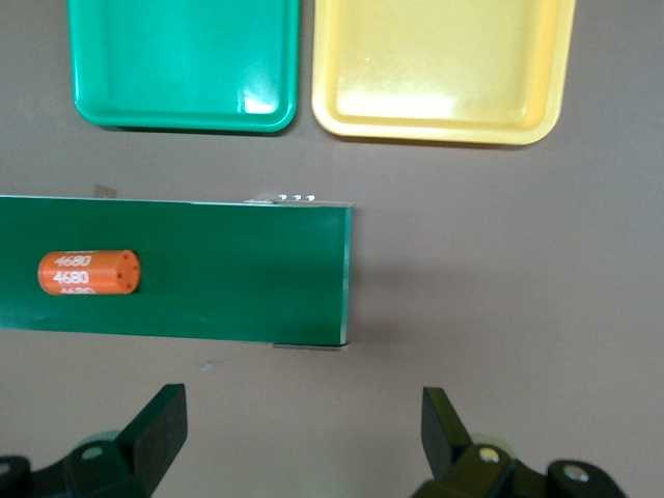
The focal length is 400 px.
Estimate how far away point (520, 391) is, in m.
0.507
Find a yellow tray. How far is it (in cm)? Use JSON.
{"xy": [443, 67], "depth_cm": 44.8}
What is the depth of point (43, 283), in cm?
41.1
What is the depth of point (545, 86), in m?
0.431
